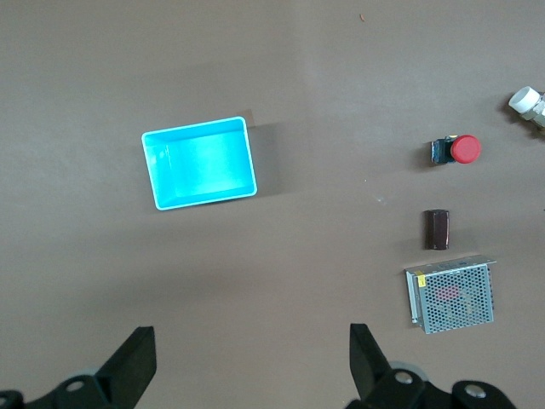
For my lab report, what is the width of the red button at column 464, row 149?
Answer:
3.9 centimeters
